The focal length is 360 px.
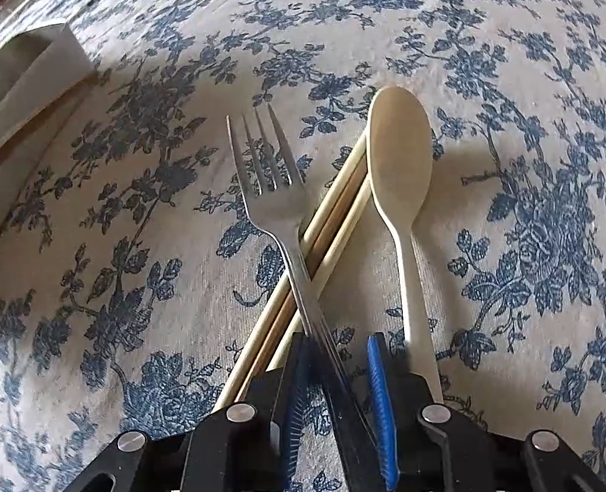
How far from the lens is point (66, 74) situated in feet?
0.612

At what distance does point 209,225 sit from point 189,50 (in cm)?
14.2

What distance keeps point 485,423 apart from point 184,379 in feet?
0.386

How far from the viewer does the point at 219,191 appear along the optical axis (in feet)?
0.531

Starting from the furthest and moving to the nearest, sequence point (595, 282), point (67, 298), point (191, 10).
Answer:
1. point (191, 10)
2. point (67, 298)
3. point (595, 282)

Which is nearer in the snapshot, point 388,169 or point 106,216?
point 388,169

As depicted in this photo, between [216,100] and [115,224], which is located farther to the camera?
[216,100]

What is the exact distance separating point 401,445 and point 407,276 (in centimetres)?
7.3

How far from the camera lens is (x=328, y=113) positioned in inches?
6.83

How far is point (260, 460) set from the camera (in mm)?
69

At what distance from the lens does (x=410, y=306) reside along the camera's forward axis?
126 mm

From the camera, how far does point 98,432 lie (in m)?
0.124

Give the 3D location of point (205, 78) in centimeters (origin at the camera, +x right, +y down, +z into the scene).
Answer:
(-6.1, -10.2, 19.7)

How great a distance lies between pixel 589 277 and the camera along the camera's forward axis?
12.5 centimetres

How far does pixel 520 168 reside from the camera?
5.92 inches

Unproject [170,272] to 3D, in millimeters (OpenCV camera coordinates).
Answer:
(-58, 11, 149)

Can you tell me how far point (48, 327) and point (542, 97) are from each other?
30.3 cm

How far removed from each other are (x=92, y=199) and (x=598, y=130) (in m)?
0.297

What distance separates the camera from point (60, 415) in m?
0.128

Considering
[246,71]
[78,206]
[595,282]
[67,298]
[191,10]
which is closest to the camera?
[595,282]

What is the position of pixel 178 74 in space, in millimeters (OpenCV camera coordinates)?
(-82, -110, 203)

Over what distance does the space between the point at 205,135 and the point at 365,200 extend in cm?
9.1

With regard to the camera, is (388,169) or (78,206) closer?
(388,169)
